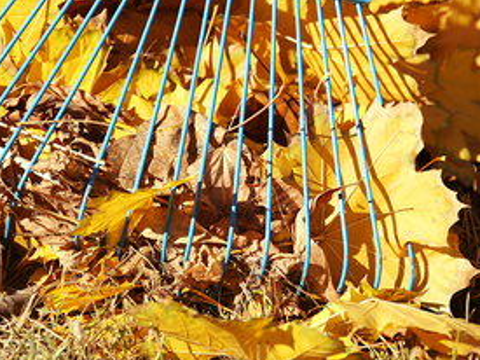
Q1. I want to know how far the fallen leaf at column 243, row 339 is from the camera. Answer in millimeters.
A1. 685 millimeters.

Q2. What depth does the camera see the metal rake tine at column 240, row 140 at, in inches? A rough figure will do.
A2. 30 inches.

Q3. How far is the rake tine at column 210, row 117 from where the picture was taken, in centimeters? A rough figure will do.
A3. 76 centimeters.

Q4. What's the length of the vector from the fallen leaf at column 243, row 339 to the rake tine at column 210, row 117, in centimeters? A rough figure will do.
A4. 17 centimeters.

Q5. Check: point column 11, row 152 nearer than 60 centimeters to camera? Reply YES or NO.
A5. NO.

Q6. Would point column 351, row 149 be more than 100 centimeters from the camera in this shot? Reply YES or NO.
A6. NO.

